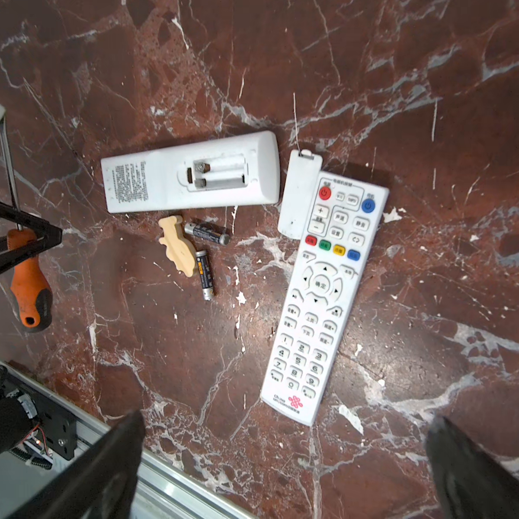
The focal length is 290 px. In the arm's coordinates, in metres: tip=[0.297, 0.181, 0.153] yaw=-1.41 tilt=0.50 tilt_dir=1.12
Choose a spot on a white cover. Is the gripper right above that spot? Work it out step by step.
White cover: pixel (299, 193)
Going straight down, the gripper lands at: (350, 305)
Gap right in the image ≈ -0.043 m
Gap up in the image ≈ 0.074 m
Image right, in the arm's axes = (cos(yaw), sin(yaw)) = (cos(-1.41), sin(-1.41)) = (0.160, -0.987)
Image up, in the arm's axes = (-sin(yaw), cos(yaw)) = (0.987, 0.160)
Move = gap right · image right + gap up · image up = -0.043 · (0.160, -0.987) + 0.074 · (0.987, 0.160) = (0.066, 0.054) m
Goal = tip + move = (0.297, 0.181) + (0.066, 0.054) = (0.363, 0.235) m
Distance to move = √(0.066² + 0.054²) = 0.085 m
Lined up (within 0.02 m)? 0.085 ≥ 0.02, so no
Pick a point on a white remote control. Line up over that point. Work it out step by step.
White remote control: pixel (190, 172)
Going straight down, the gripper lands at: (350, 305)
Gap right in the image ≈ -0.133 m
Gap up in the image ≈ 0.090 m
Image right, in the arm's axes = (cos(yaw), sin(yaw)) = (cos(-1.41), sin(-1.41)) = (0.160, -0.987)
Image up, in the arm's axes = (-sin(yaw), cos(yaw)) = (0.987, 0.160)
Move = gap right · image right + gap up · image up = -0.133 · (0.160, -0.987) + 0.090 · (0.987, 0.160) = (0.068, 0.146) m
Goal = tip + move = (0.297, 0.181) + (0.068, 0.146) = (0.365, 0.327) m
Distance to move = √(0.068² + 0.146²) = 0.161 m
Lined up before the move (within 0.02 m)? 0.161 ≥ 0.02, so no
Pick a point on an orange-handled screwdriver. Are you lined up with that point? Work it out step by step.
Orange-handled screwdriver: pixel (29, 287)
Going straight down, the gripper lands at: (350, 305)
Gap right in the image ≈ -0.293 m
Gap up in the image ≈ -0.005 m, after correcting for the viewing angle (in raw pixels, the point is above the landing spot)
Image right, in the arm's axes = (cos(yaw), sin(yaw)) = (cos(-1.41), sin(-1.41)) = (0.160, -0.987)
Image up, in the arm's axes = (-sin(yaw), cos(yaw)) = (0.987, 0.160)
Move = gap right · image right + gap up · image up = -0.293 · (0.160, -0.987) + (-0.005) · (0.987, 0.160) = (-0.052, 0.288) m
Goal = tip + move = (0.297, 0.181) + (-0.052, 0.288) = (0.245, 0.469) m
Distance to move = √((-0.052)² + 0.288²) = 0.293 m
Lined up (within 0.02 m)? 0.293 ≥ 0.02, so no
